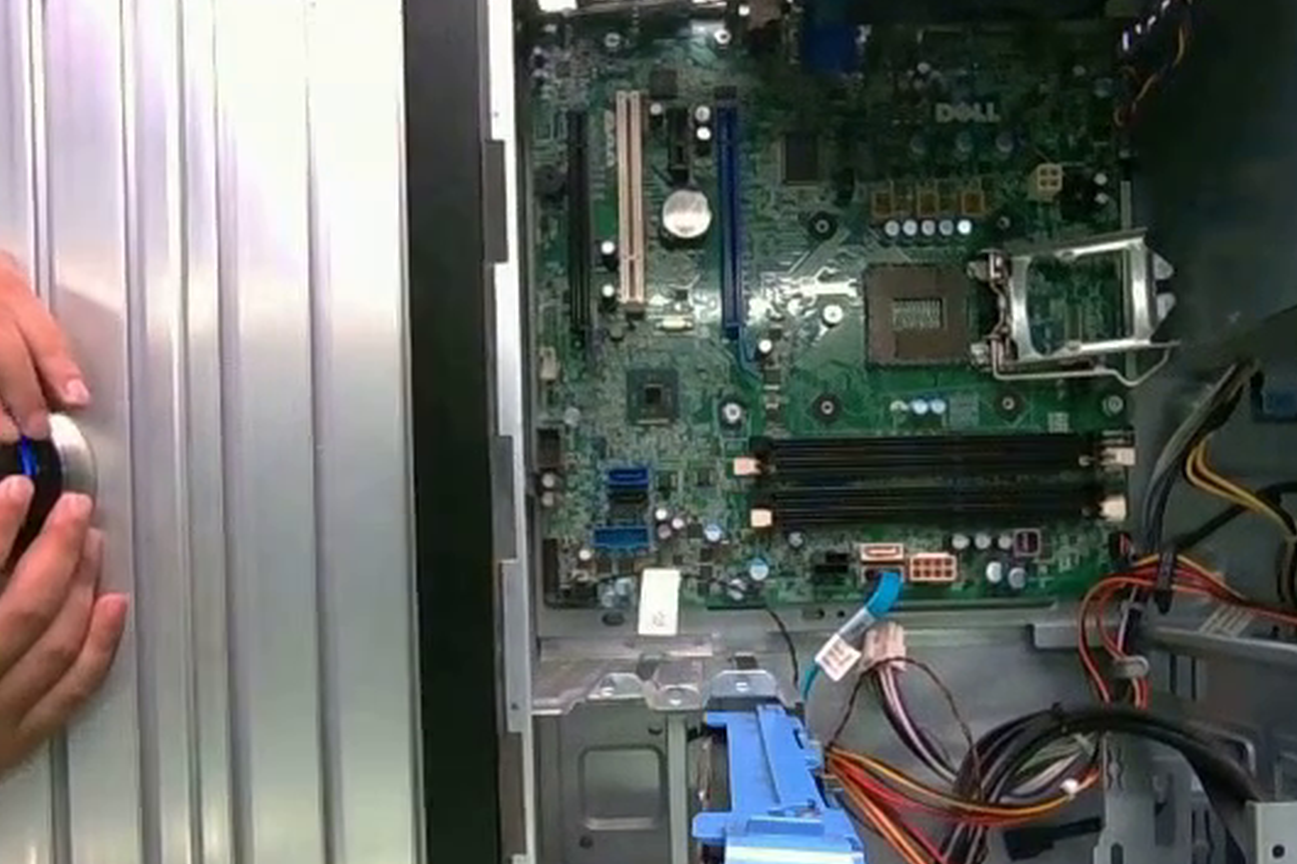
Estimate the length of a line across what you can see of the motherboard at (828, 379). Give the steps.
Actual size: about 22.7 cm
Edges: (826, 46), (830, 599)
Apparent size = sqrt((830 - 826)^2 + (599 - 46)^2) = 553 px
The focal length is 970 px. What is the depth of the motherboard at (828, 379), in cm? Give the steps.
Distance from the camera = focal length * actual size / apparent size = 970 * 22.7 / 553 = 39.8 cm
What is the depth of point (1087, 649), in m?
0.389
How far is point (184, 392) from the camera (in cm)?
41.4
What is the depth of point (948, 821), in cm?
35.9
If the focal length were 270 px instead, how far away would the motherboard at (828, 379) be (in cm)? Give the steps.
Distance from the camera = focal length * actual size / apparent size = 270 * 22.7 / 553 = 11.1 cm
